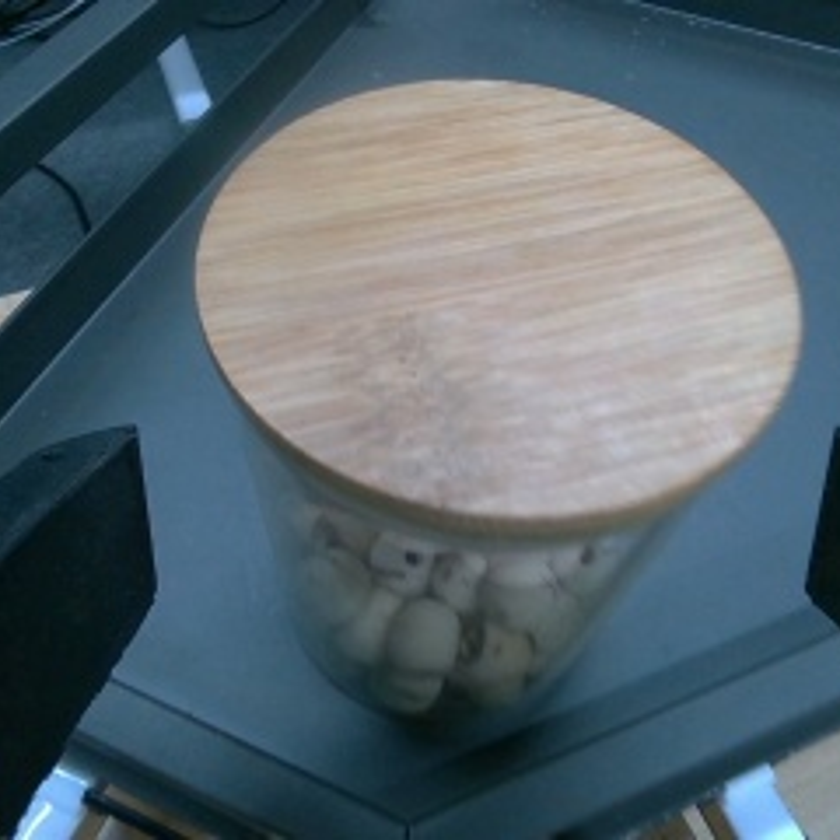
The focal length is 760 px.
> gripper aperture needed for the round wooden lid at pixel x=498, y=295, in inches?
For the round wooden lid at pixel x=498, y=295, the width is 2.6 inches.
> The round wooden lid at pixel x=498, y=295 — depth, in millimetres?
From the lens, the round wooden lid at pixel x=498, y=295 is about 85 millimetres away.
